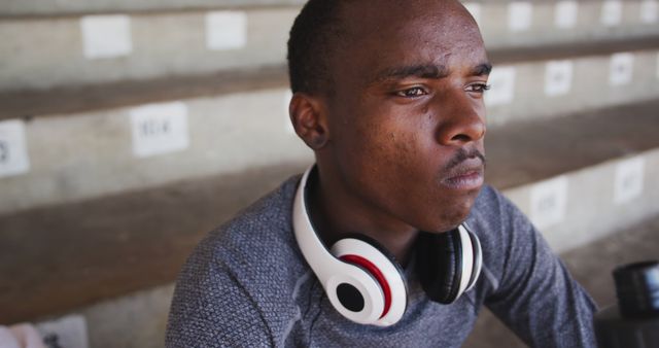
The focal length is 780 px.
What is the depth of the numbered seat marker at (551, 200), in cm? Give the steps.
Opposite edges: (548, 179), (548, 227)
Real size across the line of sight ≈ 11.4 cm
Size in the image = 227 - 179 = 48 px
Depth = focal length · real size / size in the image = 780 · 11.4 / 48 = 185.2 cm
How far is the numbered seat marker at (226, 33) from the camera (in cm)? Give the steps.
Opposite edges: (204, 30), (247, 30)
Real size across the line of sight ≈ 11.4 cm
Size in the image = 247 - 204 = 43 px
Depth = focal length · real size / size in the image = 780 · 11.4 / 43 = 206.8 cm
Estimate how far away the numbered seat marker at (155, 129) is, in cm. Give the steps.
Opposite edges: (131, 129), (189, 129)
Real size across the line of sight ≈ 13.1 cm
Size in the image = 189 - 131 = 58 px
Depth = focal length · real size / size in the image = 780 · 13.1 / 58 = 176.2 cm
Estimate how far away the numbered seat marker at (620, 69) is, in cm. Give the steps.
Opposite edges: (622, 53), (622, 84)
Real size across the line of sight ≈ 10.9 cm
Size in the image = 84 - 53 = 31 px
Depth = focal length · real size / size in the image = 780 · 10.9 / 31 = 274.3 cm
